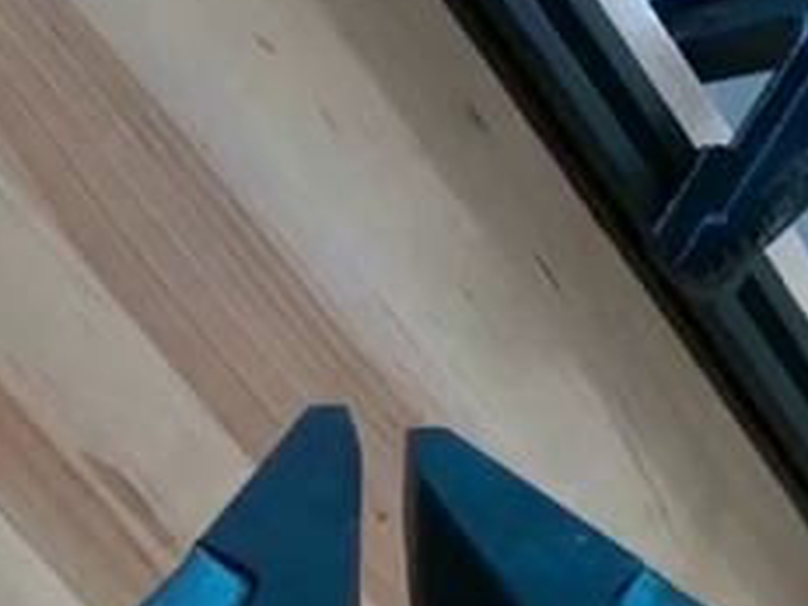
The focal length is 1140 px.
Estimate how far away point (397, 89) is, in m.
0.25
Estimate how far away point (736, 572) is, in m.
0.28
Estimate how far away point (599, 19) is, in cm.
24.6
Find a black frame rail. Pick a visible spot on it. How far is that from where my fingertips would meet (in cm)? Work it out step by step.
Where the fingertips would meet: pixel (407, 468), depth ≈ 10.9 cm
Black frame rail: pixel (585, 92), depth ≈ 24.8 cm
Ahead = object depth - fingertip depth = 24.8 - 10.9 = 13.9 cm
Right of the fingertips ≈ 5.2 cm
Down from the fingertips ≈ -5.8 cm
Distance = √(ahead² + right² + down²) = √(13.9² + 5.2² + (-5.8)²) = 15.9 cm
